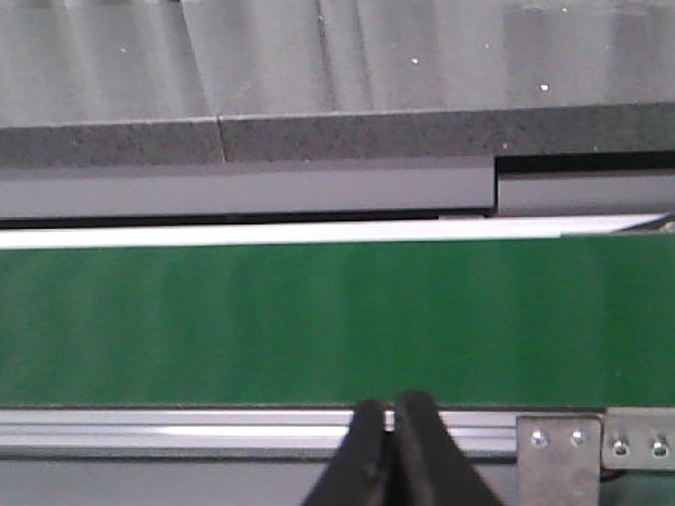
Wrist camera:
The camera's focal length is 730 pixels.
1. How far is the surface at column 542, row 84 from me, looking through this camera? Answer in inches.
23.2
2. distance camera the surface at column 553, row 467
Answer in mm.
296
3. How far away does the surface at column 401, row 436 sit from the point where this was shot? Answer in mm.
98
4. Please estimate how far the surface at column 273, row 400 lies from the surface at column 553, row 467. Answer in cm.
12.1
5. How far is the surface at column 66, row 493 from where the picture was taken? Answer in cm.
38.4
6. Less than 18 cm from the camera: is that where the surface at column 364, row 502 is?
Yes
